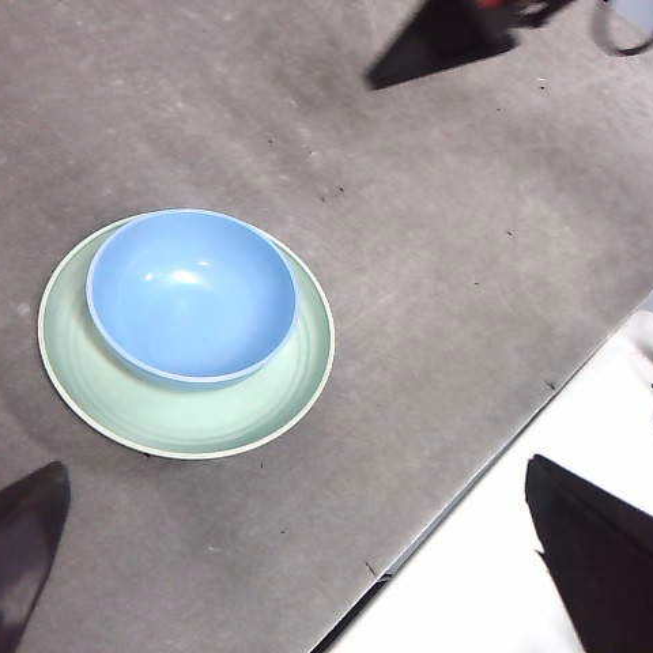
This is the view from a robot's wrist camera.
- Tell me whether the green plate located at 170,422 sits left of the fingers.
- yes
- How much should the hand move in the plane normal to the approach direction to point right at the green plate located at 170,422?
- left 85 mm, down 127 mm
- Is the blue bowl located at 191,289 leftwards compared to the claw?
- yes
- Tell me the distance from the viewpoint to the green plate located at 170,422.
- 401 mm
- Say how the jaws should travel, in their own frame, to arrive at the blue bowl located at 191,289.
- left 81 mm, down 62 mm, forward 332 mm
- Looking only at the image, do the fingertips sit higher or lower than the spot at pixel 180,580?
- higher
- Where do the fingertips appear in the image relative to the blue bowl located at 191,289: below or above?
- below
